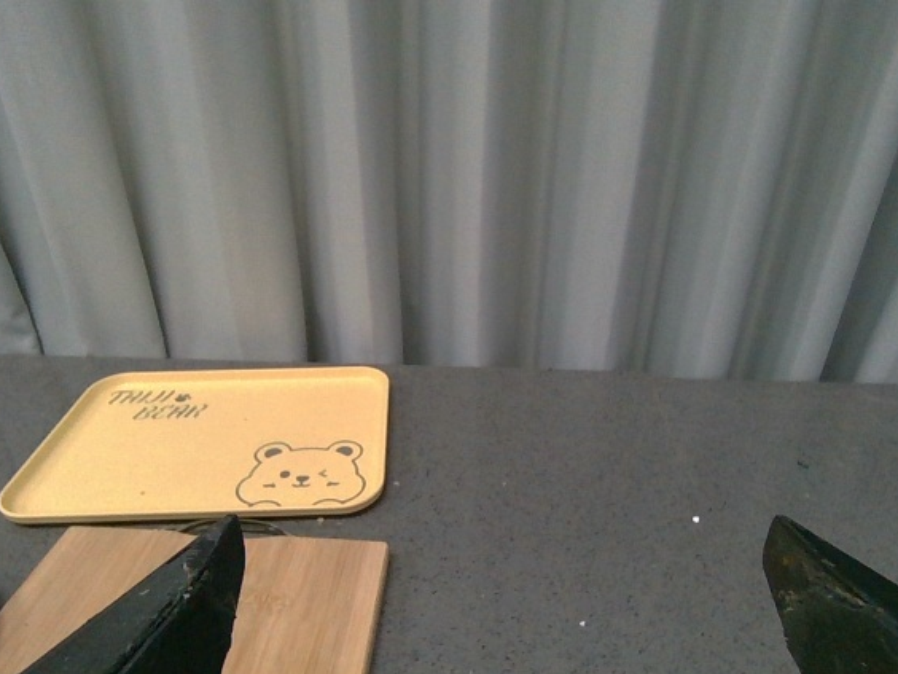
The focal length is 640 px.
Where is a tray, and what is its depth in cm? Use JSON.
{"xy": [244, 442], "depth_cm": 59.2}
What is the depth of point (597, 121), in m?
0.603
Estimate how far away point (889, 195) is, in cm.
62.0
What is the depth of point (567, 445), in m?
0.592
